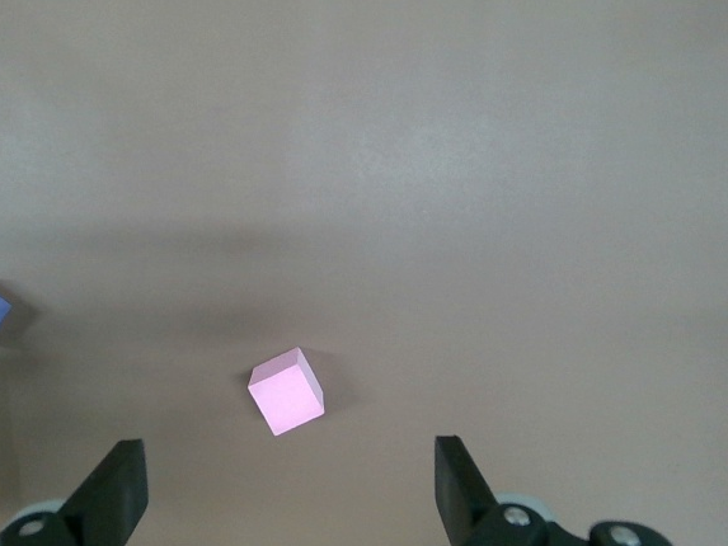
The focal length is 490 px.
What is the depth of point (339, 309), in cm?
56.4
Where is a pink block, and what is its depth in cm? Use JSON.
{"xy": [283, 386], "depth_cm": 51.4}
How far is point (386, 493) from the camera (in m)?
0.59
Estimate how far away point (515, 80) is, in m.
0.53
